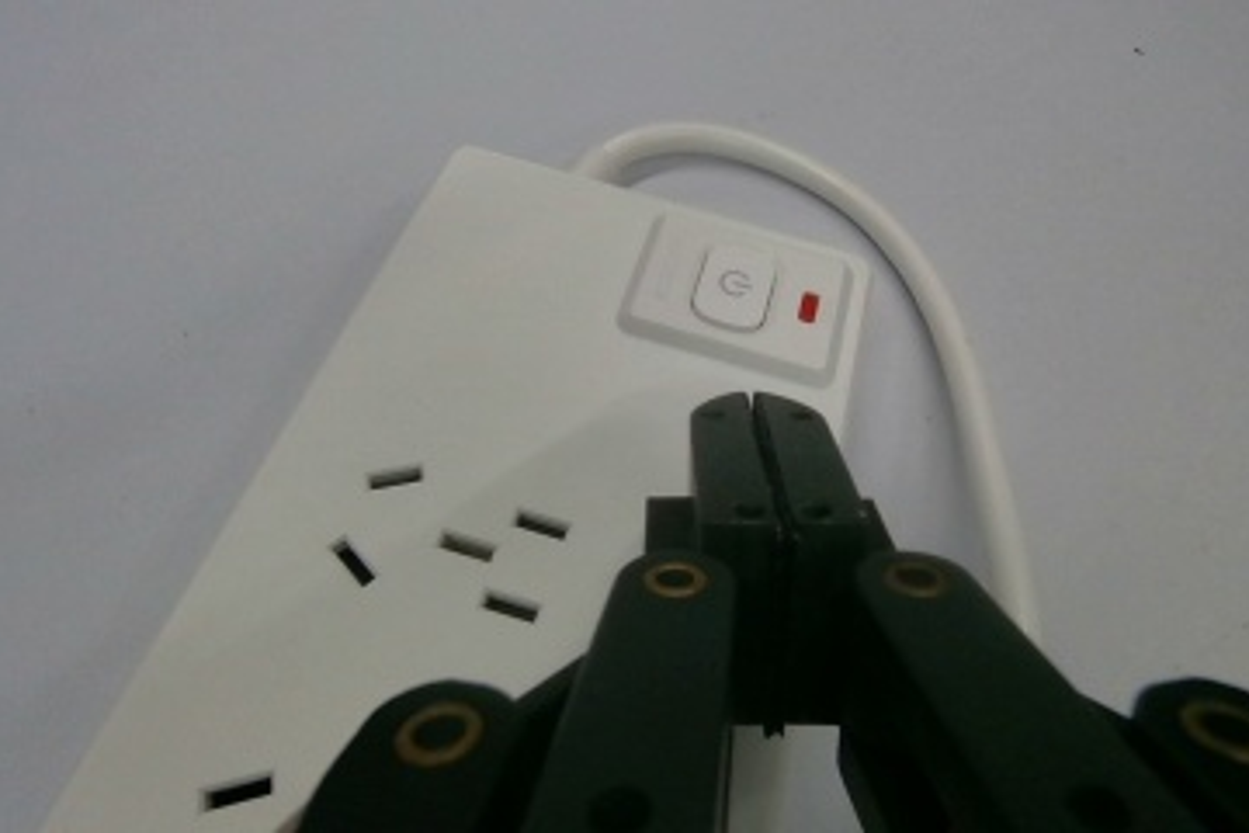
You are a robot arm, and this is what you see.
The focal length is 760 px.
[request] After a horizontal flip of the picture, would the strip sit further to the right or left than the red light?
[reply] right
[request] Slicing the image top to bottom at a point between the power button at pixel <733, 289> and the strip, would the strip be in the left or right half?
[reply] left
